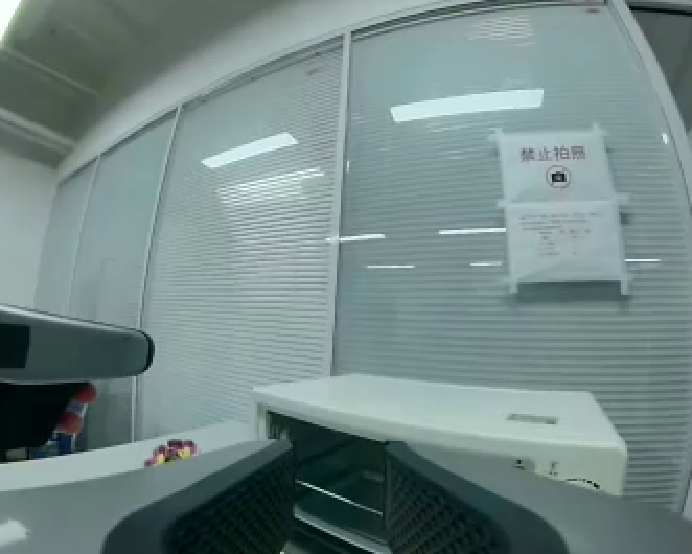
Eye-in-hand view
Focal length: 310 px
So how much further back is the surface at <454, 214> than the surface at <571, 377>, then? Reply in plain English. Just about 20.0 cm.
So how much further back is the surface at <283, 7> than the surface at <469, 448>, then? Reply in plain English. Just about 119.7 cm.
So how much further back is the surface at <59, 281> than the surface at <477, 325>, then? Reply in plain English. Just about 116.8 cm.
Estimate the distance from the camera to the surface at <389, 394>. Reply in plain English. Roughly 40.0 cm from the viewpoint.
